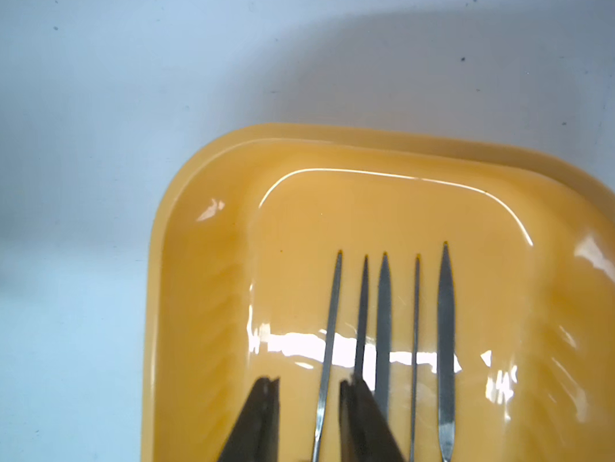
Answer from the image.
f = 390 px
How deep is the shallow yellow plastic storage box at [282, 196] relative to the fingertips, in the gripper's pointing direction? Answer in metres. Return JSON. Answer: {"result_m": 0.110}
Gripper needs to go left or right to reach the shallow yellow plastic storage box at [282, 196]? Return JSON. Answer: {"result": "left"}
